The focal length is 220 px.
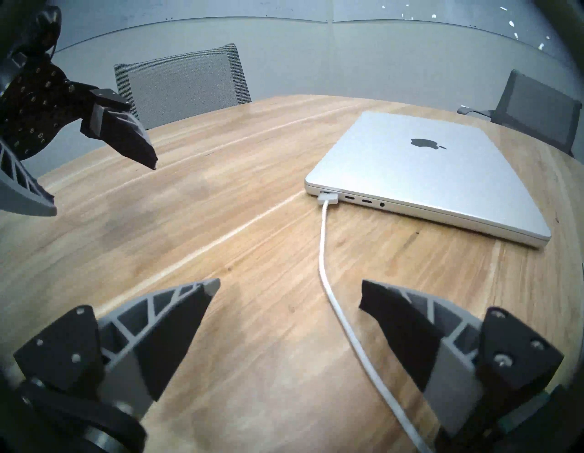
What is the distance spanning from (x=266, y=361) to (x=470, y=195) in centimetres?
20.6

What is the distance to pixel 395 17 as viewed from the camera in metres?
1.64

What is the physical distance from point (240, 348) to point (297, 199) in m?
0.14

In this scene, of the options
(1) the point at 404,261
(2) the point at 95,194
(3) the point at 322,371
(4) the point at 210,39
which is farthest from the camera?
(4) the point at 210,39

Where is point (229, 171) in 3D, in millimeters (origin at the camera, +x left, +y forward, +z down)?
(74, 272, -62)

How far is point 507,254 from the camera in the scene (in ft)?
0.46

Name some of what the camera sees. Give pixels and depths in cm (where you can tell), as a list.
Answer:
- port (328,192): 20.0 cm
- charging cable (322,260)

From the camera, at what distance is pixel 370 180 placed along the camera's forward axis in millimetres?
201

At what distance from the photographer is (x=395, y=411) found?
7.9 centimetres

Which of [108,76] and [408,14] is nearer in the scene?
[108,76]

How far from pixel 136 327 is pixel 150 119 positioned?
856mm

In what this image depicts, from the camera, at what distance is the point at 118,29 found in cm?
101.5

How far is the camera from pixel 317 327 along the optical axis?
0.12 metres

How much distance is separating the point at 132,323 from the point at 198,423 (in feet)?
0.18

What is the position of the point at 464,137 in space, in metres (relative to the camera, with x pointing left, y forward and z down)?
(-0.262, 0.293, -0.125)

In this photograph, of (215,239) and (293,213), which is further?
(293,213)

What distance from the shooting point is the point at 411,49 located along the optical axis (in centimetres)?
171.2

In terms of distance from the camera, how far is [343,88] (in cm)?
235.7
